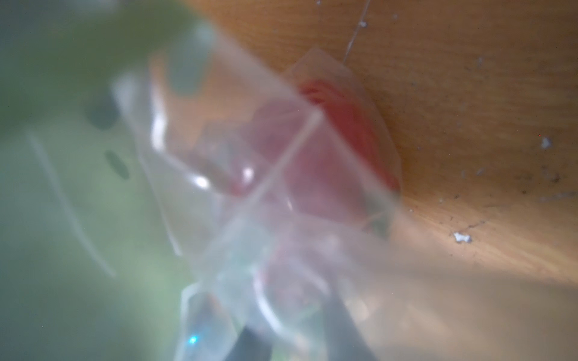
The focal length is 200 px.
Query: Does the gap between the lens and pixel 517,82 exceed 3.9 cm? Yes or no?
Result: yes
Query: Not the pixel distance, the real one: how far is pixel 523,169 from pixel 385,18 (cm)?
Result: around 10.7 cm
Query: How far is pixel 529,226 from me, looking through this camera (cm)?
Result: around 10.0 cm
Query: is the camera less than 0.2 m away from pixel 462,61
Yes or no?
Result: yes
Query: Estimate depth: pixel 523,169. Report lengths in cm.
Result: around 9.7 cm
